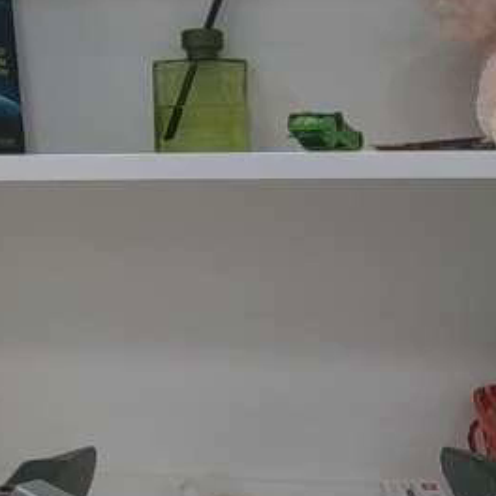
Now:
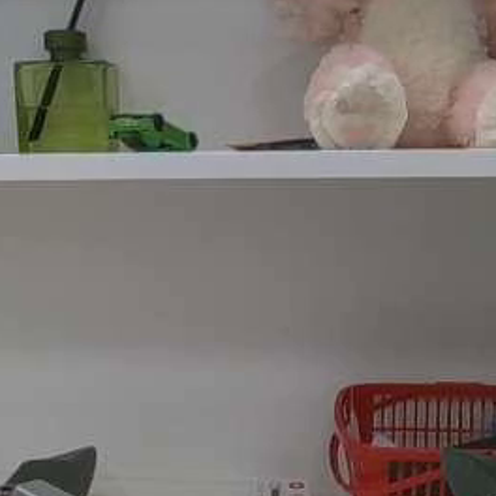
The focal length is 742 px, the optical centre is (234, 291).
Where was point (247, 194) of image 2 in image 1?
[380, 194]
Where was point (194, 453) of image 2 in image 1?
[317, 454]
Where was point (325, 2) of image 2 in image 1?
[490, 2]
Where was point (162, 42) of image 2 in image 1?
[297, 41]
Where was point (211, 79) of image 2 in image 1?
[346, 79]
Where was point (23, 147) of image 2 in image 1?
[158, 146]
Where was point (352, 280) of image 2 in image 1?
[483, 281]
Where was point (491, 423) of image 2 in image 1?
out of view
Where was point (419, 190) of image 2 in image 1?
out of view
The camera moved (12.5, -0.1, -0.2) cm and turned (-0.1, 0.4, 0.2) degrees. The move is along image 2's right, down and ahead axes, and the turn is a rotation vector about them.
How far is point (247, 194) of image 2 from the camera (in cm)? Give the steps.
In image 1: (380, 194)
Lens distortion: small
Corrected for the turn = (380, 194) rotated by (0.1, -0.4, -0.2) degrees = (374, 192)
Shift in x = 374 - 247 = 127 px
Pixels from centre = 374 - 234 = 140 px
Depth = (focal length × move right - pixels from centre × move ahead) / shift = (742 × 12.5 - 140 × (-0.2)) / 127 = (9275 - (-28)) / 127 = 9303 / 127 = 73.3 cm
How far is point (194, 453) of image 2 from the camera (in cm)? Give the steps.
In image 1: (317, 454)
Lens distortion: small
Corrected for the turn = (317, 454) rotated by (0.1, -0.4, -0.2) degrees = (312, 452)
Shift in x = 312 - 194 = 118 px
Pixels from centre = 312 - 234 = 78 px
Depth = (focal length × move right - pixels from centre × move ahead) / shift = (742 × 12.5 - 78 × (-0.2)) / 118 = (9275 - (-15.6)) / 118 = 9290.6 / 118 = 78.7 cm
